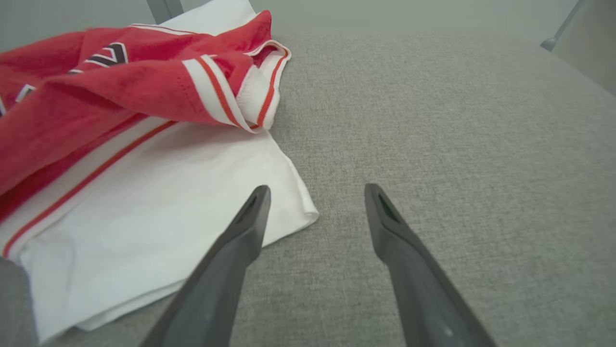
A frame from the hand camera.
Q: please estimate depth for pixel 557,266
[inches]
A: 4.4 in
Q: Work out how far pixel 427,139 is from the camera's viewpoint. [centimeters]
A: 16.0 cm
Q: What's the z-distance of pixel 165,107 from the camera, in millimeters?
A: 122 mm
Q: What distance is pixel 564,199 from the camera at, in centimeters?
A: 13.5 cm
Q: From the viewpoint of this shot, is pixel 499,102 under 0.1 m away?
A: No
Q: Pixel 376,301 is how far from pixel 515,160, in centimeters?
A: 13.5 cm
